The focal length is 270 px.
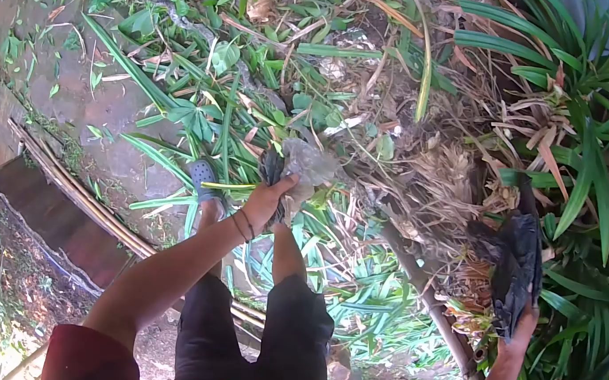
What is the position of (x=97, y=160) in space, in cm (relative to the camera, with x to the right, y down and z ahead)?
(-98.3, -14.1, 101.6)

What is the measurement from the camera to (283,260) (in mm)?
852

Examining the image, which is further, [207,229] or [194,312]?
[194,312]

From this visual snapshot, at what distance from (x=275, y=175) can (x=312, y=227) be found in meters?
0.725

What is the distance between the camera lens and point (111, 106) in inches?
36.42

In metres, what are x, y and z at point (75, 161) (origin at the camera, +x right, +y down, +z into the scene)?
(-1.129, -0.142, 0.987)

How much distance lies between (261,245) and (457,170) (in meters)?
0.906

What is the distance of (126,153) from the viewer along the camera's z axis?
3.271 ft

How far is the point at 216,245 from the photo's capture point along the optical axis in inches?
15.29

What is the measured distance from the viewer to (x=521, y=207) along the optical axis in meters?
0.445

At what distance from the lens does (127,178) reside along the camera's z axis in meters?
1.061

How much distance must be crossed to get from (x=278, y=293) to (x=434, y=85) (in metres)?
0.802

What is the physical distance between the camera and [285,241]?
883 mm

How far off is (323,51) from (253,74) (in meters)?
0.228

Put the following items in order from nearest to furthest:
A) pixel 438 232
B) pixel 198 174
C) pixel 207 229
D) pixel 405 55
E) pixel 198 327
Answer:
pixel 207 229
pixel 198 327
pixel 405 55
pixel 438 232
pixel 198 174

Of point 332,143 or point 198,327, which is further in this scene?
point 332,143

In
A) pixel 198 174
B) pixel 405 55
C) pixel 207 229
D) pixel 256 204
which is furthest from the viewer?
pixel 198 174

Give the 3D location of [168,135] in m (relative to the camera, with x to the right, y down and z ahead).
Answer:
(-0.544, -0.222, 0.986)

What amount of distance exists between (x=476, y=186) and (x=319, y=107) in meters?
0.532

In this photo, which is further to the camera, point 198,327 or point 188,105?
point 188,105

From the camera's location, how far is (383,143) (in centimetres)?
88.1

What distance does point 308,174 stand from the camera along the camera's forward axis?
19.95 inches

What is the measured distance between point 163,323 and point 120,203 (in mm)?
788
